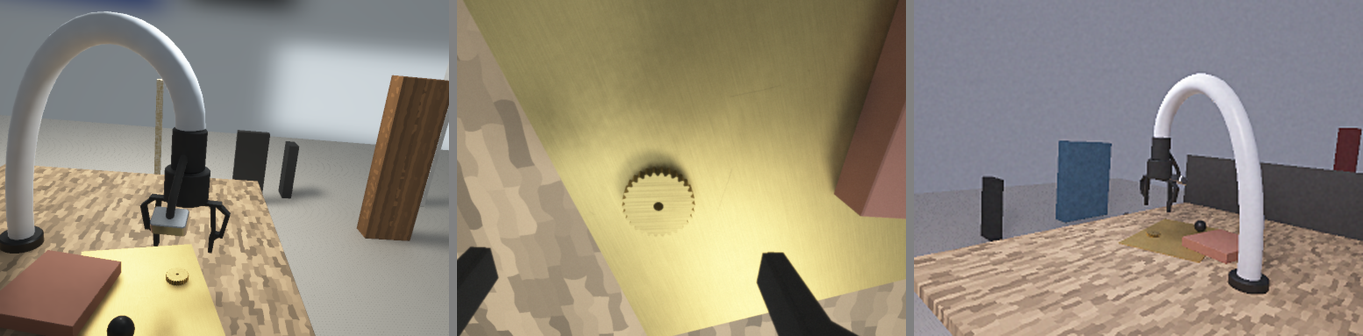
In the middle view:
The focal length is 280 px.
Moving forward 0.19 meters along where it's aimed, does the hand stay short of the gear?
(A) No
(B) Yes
A

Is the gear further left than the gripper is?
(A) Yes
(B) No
B

